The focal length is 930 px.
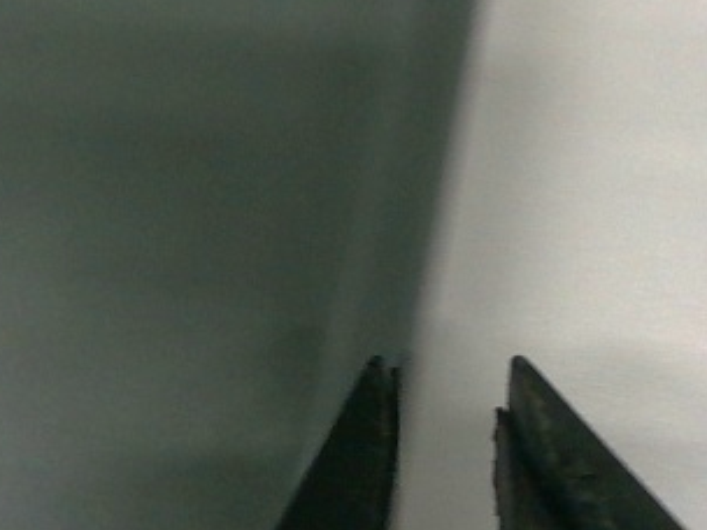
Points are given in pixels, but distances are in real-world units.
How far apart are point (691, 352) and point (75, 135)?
0.086 m

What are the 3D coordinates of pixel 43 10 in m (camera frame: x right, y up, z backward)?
(-0.043, 0.035, -0.126)

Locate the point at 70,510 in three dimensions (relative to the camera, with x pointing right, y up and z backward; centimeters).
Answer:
(-3.4, -2.9, -11.3)

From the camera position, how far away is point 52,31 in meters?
0.125

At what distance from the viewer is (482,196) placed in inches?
4.86

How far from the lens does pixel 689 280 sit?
125 millimetres

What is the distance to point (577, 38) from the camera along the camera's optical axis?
0.129m

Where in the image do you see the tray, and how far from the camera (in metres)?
[15,68], 0.124 metres

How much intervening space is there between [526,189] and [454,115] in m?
0.014

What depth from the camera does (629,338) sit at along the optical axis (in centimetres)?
12.3

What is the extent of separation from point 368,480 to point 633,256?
0.196 ft

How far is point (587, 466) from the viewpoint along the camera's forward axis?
8.4cm

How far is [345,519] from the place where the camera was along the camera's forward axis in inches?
3.01

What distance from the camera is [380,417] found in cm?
8.9

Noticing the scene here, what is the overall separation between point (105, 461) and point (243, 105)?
4.9cm
